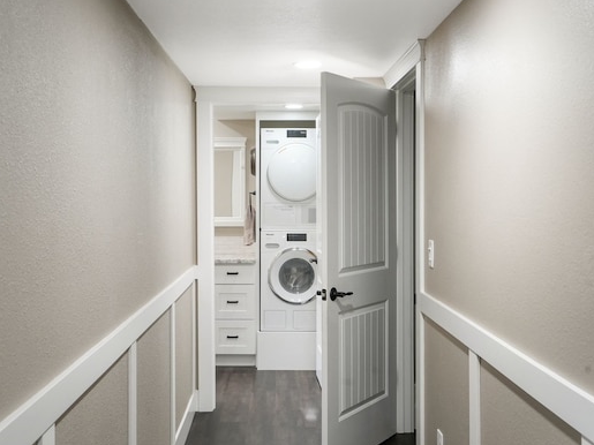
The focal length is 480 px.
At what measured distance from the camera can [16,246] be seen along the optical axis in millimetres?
1007

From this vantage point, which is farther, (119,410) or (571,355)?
(119,410)

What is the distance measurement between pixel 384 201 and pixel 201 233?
1290 millimetres

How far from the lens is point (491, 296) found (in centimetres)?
166

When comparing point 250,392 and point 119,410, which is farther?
point 250,392

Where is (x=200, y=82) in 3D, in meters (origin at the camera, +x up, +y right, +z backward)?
(0.92, -0.64, -3.11)

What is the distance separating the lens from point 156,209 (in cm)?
222

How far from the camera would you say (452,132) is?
79.1 inches

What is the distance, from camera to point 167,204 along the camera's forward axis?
2.46 meters

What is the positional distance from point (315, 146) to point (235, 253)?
124 centimetres

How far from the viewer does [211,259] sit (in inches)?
131

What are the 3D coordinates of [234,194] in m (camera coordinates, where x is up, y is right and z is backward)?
(0.28, -0.63, -4.77)

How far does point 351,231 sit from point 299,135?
1740mm

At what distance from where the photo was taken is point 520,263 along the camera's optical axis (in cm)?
147

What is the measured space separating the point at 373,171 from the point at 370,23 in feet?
2.83

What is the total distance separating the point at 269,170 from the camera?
413cm

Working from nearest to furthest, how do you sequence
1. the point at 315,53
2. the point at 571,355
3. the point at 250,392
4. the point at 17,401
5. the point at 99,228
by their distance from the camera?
the point at 17,401, the point at 571,355, the point at 99,228, the point at 315,53, the point at 250,392

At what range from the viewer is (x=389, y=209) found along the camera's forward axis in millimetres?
2839

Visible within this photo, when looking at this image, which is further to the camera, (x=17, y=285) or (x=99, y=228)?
(x=99, y=228)

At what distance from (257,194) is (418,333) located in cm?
205

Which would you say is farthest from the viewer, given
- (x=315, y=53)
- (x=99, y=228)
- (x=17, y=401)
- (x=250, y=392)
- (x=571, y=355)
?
(x=250, y=392)

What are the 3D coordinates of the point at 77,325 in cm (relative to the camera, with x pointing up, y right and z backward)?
(-29, -62, -133)

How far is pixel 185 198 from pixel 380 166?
1.20 metres
